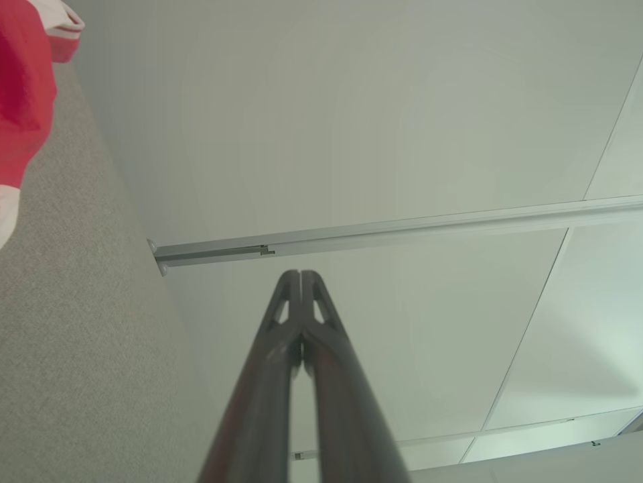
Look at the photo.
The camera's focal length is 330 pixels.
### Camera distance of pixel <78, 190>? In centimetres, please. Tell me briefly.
About 25.8cm from the camera.

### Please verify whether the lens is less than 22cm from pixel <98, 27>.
No.

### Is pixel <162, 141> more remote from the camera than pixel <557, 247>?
No.

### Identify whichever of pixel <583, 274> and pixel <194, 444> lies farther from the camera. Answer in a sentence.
Pixel <583, 274> is farther.

